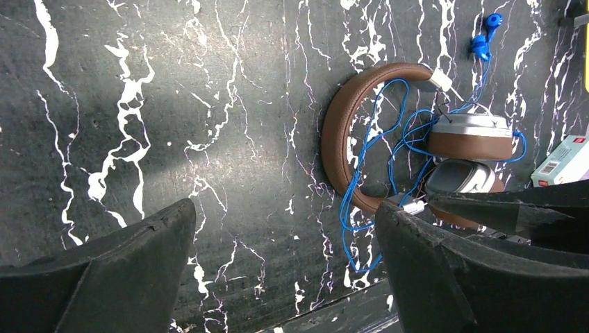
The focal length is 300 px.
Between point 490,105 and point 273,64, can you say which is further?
point 490,105

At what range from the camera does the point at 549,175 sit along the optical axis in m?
0.464

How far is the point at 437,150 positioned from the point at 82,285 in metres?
0.344

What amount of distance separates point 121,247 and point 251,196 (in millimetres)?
185

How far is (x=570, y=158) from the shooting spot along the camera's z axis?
0.471m

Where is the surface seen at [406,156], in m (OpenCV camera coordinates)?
(0.135, -0.015, 0.345)

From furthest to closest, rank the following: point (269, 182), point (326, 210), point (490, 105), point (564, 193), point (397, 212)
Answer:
point (490, 105) > point (326, 210) > point (269, 182) > point (564, 193) > point (397, 212)

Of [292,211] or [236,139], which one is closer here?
[236,139]

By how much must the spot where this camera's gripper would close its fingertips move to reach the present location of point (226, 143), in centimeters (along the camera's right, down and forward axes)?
(-4.9, -3.9, 9.7)

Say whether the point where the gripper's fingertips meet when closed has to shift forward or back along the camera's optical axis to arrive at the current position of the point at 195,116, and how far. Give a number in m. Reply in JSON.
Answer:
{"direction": "forward", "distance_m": 0.082}

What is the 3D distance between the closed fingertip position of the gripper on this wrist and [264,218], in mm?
136

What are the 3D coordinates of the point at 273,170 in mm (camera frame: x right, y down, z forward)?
(-14, 1, 272)

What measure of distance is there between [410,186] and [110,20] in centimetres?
33.2

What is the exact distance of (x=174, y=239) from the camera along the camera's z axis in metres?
0.122

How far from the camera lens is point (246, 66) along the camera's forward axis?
0.239 m

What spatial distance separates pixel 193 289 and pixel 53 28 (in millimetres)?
219

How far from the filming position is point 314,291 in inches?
13.07

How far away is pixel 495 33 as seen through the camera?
0.362 m

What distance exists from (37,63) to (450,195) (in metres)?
0.285

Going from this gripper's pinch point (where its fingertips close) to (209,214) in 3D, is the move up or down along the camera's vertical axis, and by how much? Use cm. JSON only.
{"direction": "down", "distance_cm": 2.1}

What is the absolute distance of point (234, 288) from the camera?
0.285 metres

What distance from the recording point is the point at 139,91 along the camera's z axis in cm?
21.0

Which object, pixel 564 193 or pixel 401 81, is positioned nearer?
pixel 564 193

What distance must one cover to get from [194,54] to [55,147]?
113 millimetres

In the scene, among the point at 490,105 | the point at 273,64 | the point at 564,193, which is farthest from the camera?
the point at 490,105

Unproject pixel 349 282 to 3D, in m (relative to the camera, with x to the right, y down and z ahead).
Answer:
(0.072, 0.133, 0.354)

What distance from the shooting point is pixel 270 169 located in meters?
0.271
